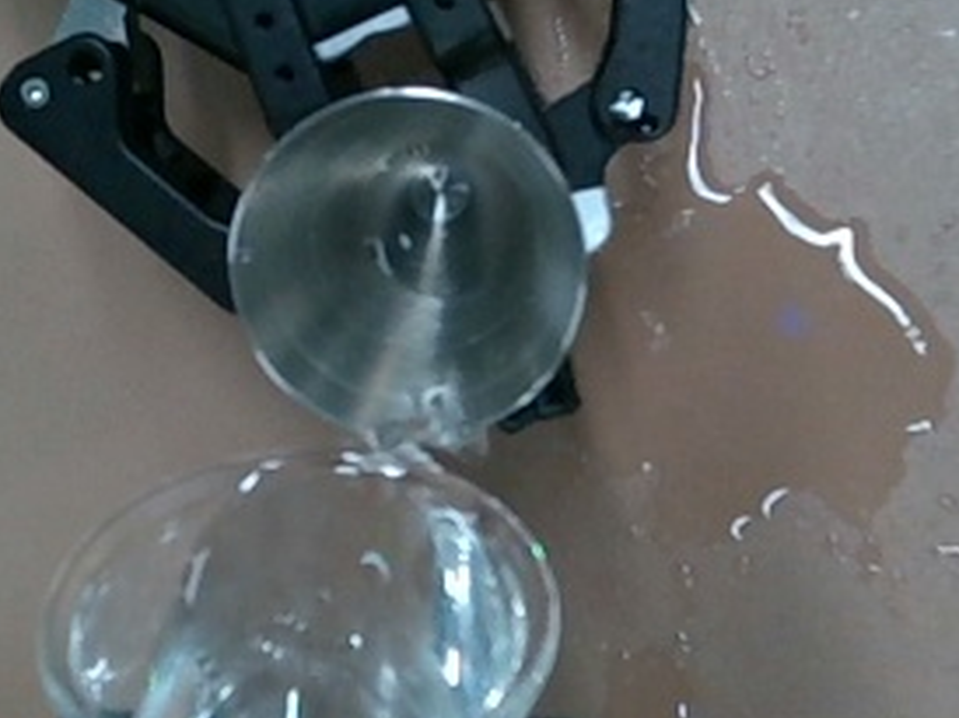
> Does the metal jigger measure less than 2.4 cm from side to side? Answer in JSON.
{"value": false}
> Estimate how far from the lens the metal jigger is. In cm, please. Answer in JSON.
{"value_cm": 17.9}
